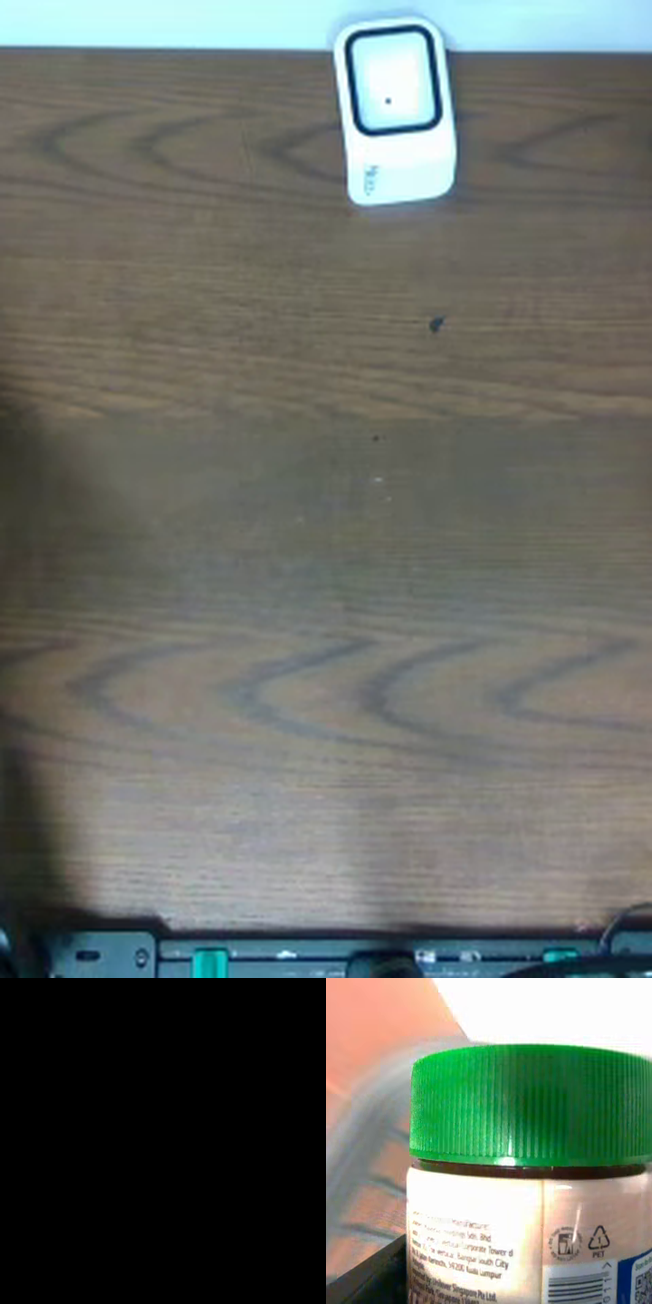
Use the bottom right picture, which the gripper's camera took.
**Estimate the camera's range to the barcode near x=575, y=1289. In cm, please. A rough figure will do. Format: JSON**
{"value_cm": 6}

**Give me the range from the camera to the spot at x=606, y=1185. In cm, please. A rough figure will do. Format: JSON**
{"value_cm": 6}

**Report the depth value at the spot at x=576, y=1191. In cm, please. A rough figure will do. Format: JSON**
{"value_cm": 6}

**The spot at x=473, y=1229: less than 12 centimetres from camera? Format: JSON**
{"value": true}

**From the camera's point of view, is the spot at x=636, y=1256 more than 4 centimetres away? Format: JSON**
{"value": true}

